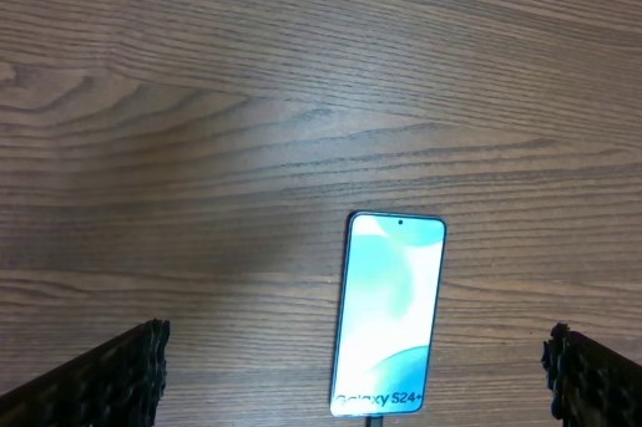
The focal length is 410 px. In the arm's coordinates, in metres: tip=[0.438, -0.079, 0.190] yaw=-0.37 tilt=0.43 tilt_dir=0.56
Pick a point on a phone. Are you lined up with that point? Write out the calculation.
Phone: pixel (394, 242)
Where the gripper would land: (285, 223)
Error right in the image ≈ 0.078 m
Error up in the image ≈ -0.015 m
Image right, in the arm's axes = (cos(yaw), sin(yaw)) = (cos(-0.37), sin(-0.37)) = (0.932, -0.362)
Image up, in the arm's axes = (-sin(yaw), cos(yaw)) = (0.362, 0.932)
Move = error right × image right + error up × image up = 0.078 × (0.932, -0.362) + (-0.015) × (0.362, 0.932) = (0.067, -0.042) m
Target = tip + move = (0.438, -0.079) + (0.067, -0.042) = (0.505, -0.121) m
Distance to move = √(0.067² + (-0.042)²) = 0.079 m
Lined up (within 0.02 m)? 0.079 ≥ 0.02, so no
